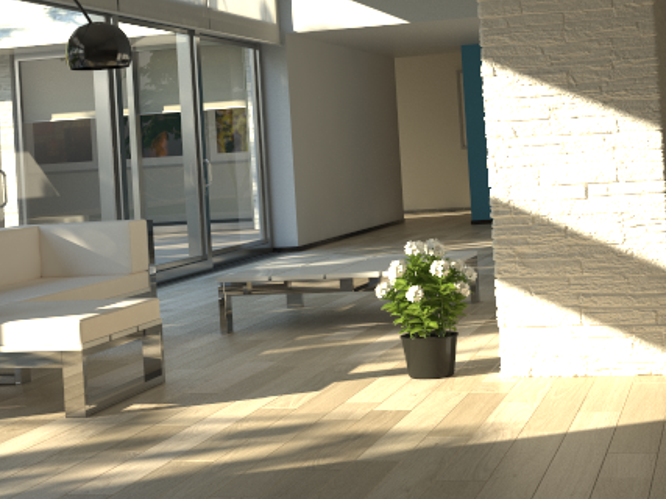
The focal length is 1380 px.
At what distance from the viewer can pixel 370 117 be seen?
1696cm

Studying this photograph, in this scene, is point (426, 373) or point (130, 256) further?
point (130, 256)

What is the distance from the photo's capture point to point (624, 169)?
214 inches

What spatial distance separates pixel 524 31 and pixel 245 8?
7.63 metres

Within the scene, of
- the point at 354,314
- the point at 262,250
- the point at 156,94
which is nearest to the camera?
the point at 354,314

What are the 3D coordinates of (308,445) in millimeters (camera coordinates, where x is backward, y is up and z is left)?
(-4558, -630, 81)

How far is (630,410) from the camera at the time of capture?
15.7 feet

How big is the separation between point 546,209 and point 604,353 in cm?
61

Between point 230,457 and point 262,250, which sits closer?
point 230,457

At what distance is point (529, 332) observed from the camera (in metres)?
5.59

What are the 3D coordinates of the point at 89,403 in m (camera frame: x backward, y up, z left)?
(-5.40, -0.59, 0.94)

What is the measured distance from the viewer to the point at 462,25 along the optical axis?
555 inches

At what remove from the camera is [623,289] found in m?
5.47

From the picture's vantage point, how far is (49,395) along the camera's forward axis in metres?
5.90

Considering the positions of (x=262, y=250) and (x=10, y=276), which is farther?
(x=262, y=250)

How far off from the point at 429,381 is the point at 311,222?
8793 millimetres

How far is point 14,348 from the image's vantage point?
5.36 metres

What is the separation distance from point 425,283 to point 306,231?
338 inches

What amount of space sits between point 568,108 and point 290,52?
8.70 metres

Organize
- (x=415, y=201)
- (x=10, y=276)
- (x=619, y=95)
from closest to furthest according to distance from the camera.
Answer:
(x=619, y=95) < (x=10, y=276) < (x=415, y=201)

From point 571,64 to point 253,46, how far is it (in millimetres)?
8575

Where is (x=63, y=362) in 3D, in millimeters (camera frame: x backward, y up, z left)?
(-5308, -425, 1023)

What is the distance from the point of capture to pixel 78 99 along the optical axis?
9.60 m
